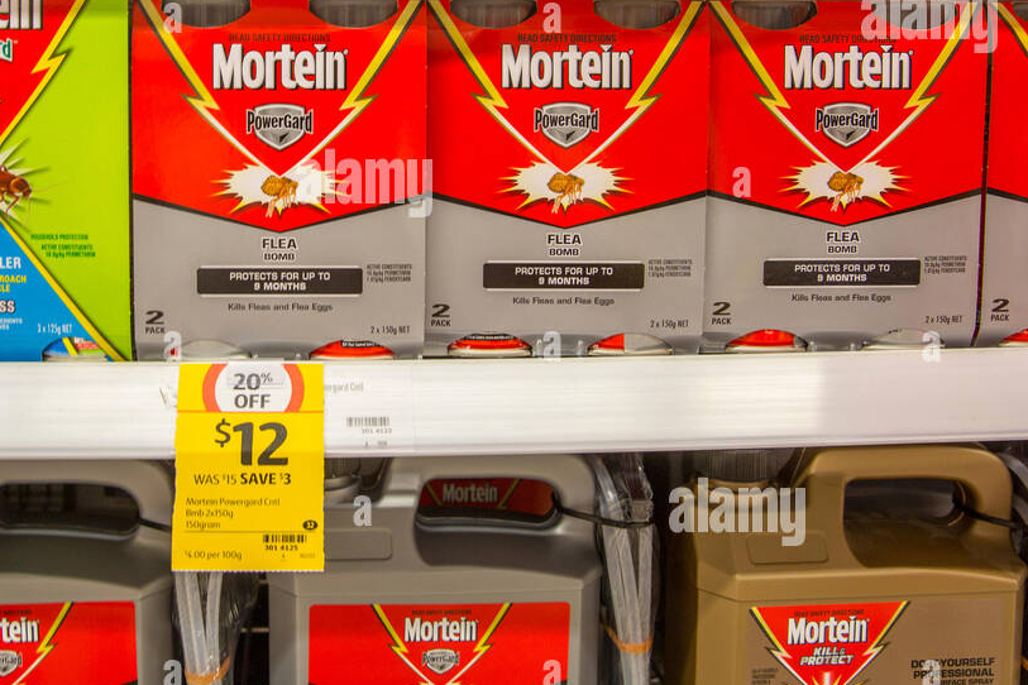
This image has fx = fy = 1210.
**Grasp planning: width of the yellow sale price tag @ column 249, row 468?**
Somewhere near 0.055 m.

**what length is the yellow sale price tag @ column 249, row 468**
Around 0.078 m, longest side.

